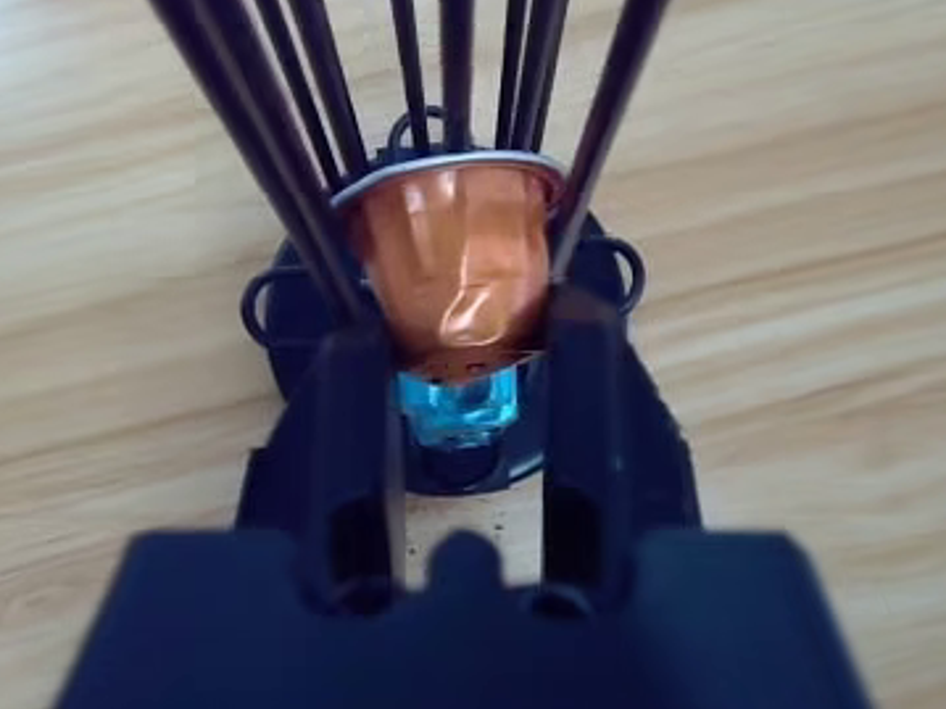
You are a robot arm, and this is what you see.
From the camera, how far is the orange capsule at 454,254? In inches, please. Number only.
4.1
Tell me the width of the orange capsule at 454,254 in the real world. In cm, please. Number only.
2.6
